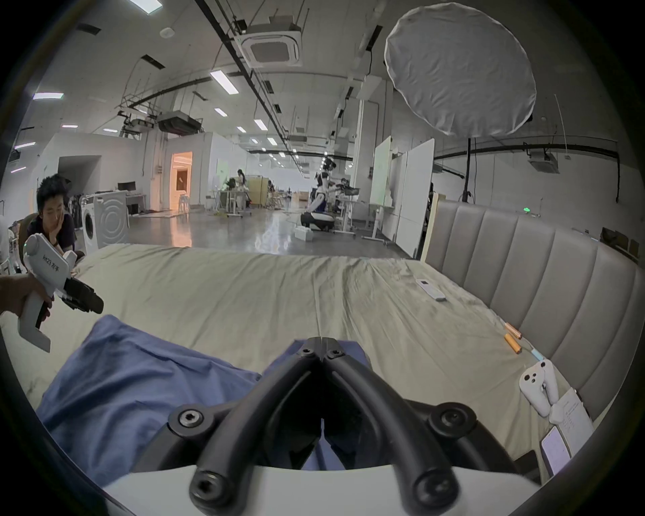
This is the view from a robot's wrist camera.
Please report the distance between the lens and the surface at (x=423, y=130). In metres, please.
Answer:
5.344 metres
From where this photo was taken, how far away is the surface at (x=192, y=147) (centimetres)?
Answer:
495.3 centimetres
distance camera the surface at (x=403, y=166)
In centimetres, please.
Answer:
298.1 centimetres
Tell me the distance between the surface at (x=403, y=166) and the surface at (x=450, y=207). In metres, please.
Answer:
2.794 metres
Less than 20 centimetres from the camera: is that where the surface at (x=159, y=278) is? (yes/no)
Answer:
no
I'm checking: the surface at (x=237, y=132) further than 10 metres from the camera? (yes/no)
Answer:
no
